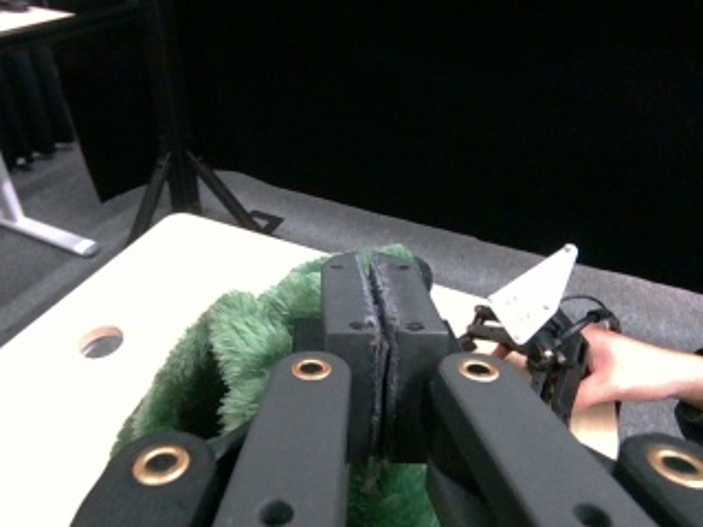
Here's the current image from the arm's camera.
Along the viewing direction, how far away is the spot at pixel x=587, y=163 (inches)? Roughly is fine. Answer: 51 in
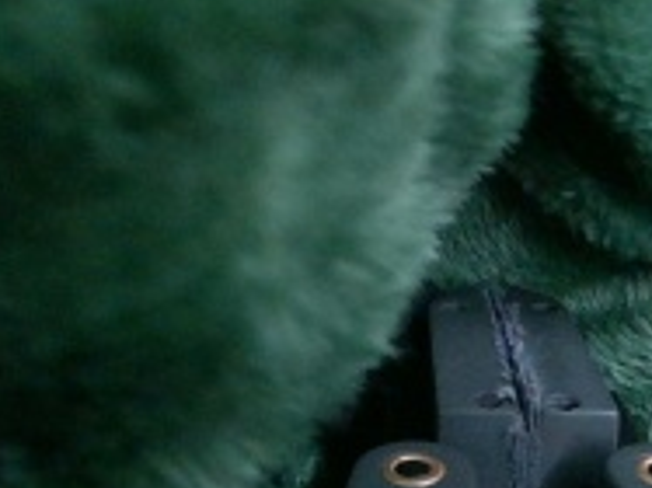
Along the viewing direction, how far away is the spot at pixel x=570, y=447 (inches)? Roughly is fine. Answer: 3 in
